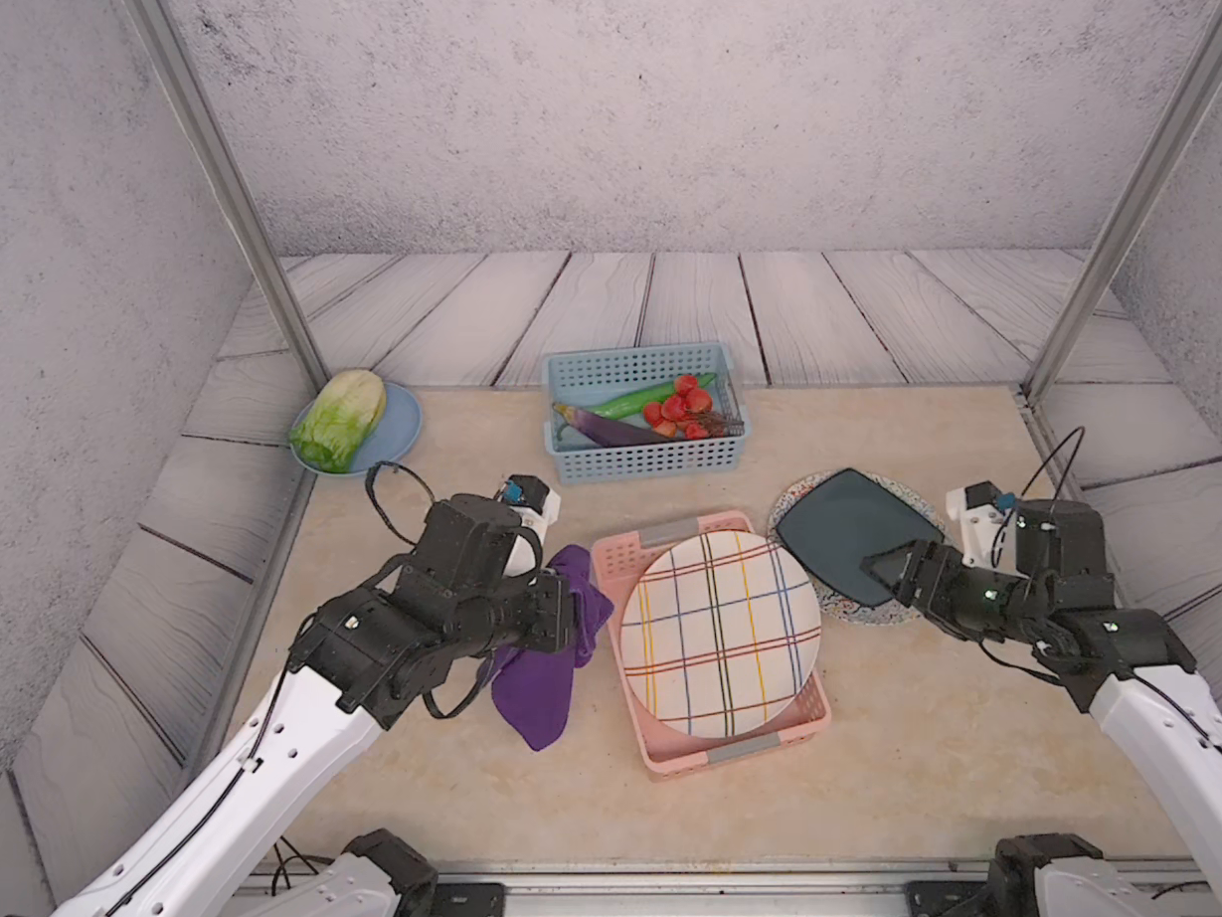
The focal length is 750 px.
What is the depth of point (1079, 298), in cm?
111.5
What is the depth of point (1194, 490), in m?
0.919
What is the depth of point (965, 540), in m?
0.713
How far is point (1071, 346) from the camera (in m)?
1.173
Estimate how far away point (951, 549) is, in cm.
69.5
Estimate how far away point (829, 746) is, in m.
0.865
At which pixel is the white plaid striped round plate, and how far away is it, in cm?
(721, 635), 90.5 cm
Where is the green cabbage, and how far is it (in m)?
(355, 400), 1.149 m
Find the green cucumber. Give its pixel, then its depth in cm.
(622, 408), 118.4 cm
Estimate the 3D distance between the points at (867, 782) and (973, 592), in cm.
29.5
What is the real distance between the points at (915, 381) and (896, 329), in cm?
12.7
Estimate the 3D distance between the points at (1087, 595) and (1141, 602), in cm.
54.2
